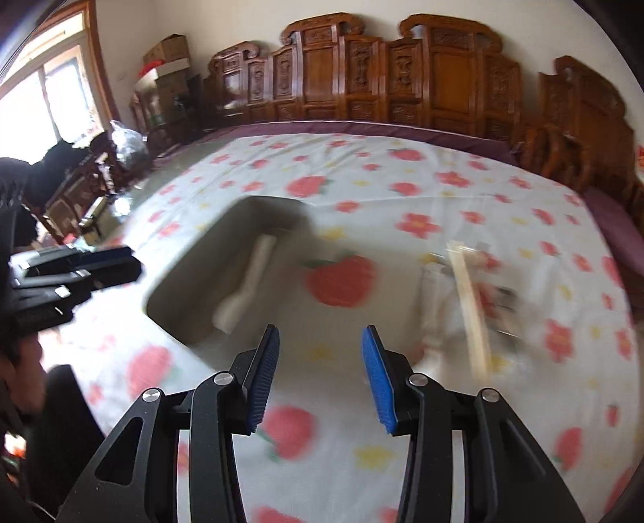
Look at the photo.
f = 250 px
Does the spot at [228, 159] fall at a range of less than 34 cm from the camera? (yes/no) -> No.
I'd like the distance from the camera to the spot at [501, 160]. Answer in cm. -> 68.8 cm.
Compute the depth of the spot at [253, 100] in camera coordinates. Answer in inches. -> 52.0 in.
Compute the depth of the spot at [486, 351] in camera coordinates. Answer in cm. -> 18.9 cm.
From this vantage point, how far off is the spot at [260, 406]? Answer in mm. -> 76 mm.
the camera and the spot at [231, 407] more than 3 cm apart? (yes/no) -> Yes.
